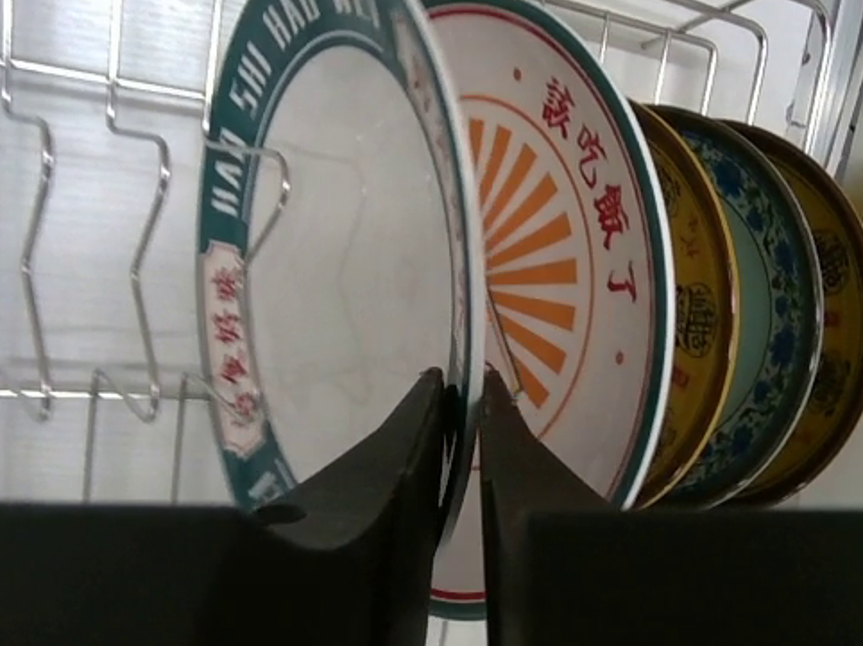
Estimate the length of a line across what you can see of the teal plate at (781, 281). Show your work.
True size ≈ 11.3 cm
Edges: (737, 135), (745, 485)
Apparent size = √((745 − 737)² + (485 − 135)²) = 350 px
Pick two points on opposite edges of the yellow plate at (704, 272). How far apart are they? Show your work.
True size ≈ 9.4 cm
Edges: (684, 143), (688, 467)
Apparent size = √((688 − 684)² + (467 − 143)²) = 324 px
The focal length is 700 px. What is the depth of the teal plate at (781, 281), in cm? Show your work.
Distance = focal length × true size ÷ apparent size = 700 × 11.3 ÷ 350 = 22.6 cm
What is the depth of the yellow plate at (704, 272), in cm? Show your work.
Distance = focal length × true size ÷ apparent size = 700 × 9.4 ÷ 324 = 20.3 cm
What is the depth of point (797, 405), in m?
0.214
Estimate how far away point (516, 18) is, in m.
0.177
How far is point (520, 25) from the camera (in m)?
0.177
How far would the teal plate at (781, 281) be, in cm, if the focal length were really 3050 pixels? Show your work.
Distance = focal length × true size ÷ apparent size = 3050 × 11.3 ÷ 350 = 98.5 cm
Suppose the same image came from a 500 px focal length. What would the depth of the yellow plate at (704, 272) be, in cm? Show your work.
Distance = focal length × true size ÷ apparent size = 500 × 9.4 ÷ 324 = 14.5 cm
